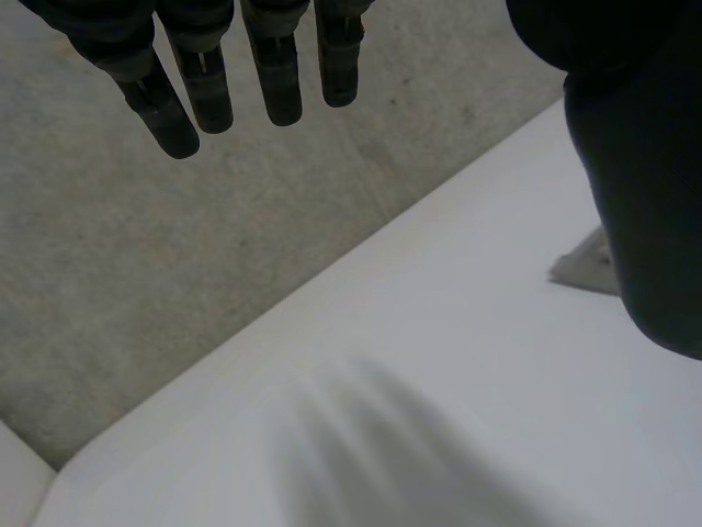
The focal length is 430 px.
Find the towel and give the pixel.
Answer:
(581, 264)

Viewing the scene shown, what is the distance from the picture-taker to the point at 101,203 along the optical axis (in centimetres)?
53.4

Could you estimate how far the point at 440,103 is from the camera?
2.264ft

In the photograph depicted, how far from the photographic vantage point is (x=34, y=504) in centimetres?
46.7

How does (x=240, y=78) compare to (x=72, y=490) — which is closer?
(x=72, y=490)

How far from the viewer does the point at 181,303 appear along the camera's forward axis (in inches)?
22.96

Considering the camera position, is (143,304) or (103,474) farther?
(143,304)

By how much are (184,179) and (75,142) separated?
13.0cm

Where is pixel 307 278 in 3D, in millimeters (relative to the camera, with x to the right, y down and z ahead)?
(-66, 17, 641)

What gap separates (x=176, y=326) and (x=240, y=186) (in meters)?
0.211

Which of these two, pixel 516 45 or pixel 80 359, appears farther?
pixel 516 45

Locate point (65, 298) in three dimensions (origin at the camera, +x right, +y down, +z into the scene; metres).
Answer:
(-0.357, 0.039, 0.532)

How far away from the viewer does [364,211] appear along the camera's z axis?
664 mm

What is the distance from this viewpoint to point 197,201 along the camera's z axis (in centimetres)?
57.6

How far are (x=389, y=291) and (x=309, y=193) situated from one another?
237 millimetres

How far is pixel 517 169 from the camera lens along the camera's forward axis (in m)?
0.569

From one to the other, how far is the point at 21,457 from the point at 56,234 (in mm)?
265

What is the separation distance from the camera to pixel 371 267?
1.809 ft
